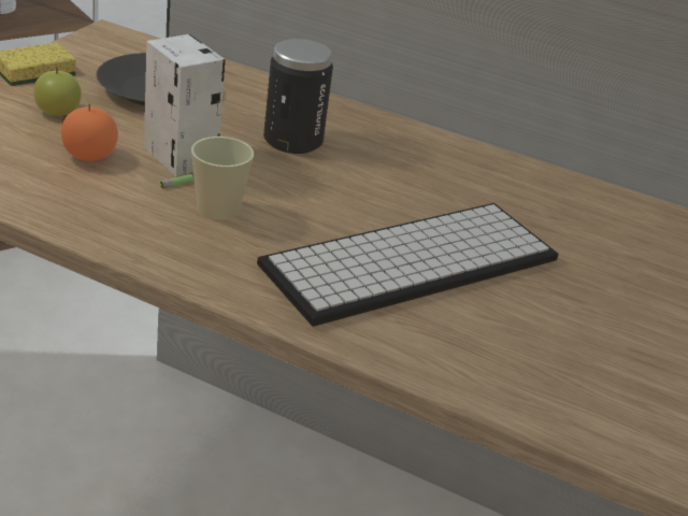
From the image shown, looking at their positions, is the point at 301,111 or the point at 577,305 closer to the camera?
the point at 577,305

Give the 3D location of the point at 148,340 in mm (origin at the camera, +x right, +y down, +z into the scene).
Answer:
(-472, 199, 2558)

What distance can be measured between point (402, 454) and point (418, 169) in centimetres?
95.0

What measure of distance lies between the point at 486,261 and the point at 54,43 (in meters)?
0.788

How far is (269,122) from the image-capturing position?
148.5cm

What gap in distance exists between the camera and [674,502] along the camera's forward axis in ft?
3.332

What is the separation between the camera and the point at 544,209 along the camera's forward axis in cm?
145.5

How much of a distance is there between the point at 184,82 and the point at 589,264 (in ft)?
1.833

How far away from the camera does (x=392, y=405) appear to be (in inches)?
43.95

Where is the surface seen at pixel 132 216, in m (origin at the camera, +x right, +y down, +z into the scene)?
(-0.261, -0.051, 1.308)

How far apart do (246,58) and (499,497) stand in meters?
1.030

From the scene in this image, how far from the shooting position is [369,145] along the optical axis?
5.072 ft

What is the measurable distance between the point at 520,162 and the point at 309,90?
0.339m

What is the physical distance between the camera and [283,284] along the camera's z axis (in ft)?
3.958

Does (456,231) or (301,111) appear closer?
(456,231)

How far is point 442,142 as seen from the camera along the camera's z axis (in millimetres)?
1584

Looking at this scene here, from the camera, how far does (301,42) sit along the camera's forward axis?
4.829ft

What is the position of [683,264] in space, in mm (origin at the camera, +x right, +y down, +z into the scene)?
(434, 9, 1378)

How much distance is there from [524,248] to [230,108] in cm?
51.9

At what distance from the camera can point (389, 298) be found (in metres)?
1.211
